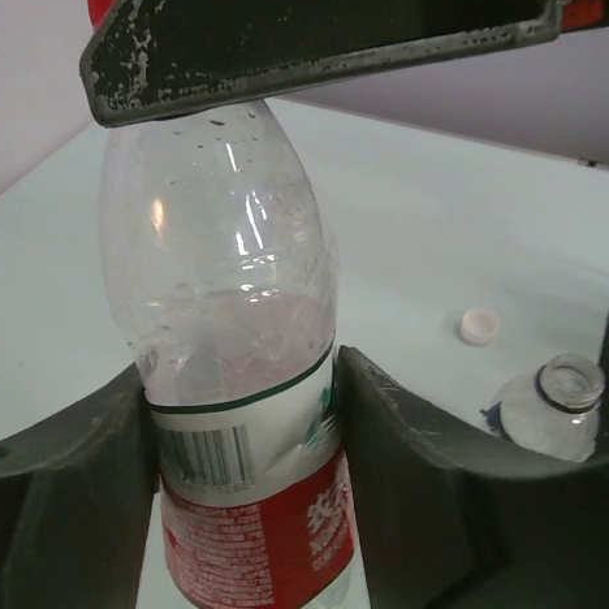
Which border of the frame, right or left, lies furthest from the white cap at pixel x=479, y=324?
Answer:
left
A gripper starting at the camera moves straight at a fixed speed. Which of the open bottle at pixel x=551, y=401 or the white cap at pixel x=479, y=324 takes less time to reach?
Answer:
the open bottle
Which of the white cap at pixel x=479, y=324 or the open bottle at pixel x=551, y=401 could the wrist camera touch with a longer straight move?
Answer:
the white cap
